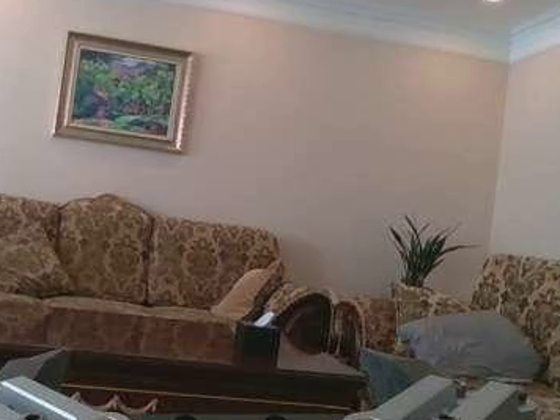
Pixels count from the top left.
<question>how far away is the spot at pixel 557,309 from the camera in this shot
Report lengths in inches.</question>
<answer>103.0 inches</answer>
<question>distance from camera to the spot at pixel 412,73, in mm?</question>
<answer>4313 millimetres</answer>
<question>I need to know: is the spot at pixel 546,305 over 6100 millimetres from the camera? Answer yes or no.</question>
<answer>no</answer>
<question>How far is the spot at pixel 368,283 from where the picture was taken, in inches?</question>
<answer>163.5 inches</answer>
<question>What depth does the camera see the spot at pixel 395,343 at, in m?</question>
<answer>2.640 metres</answer>
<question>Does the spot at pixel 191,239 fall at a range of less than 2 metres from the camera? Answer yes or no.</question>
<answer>no</answer>
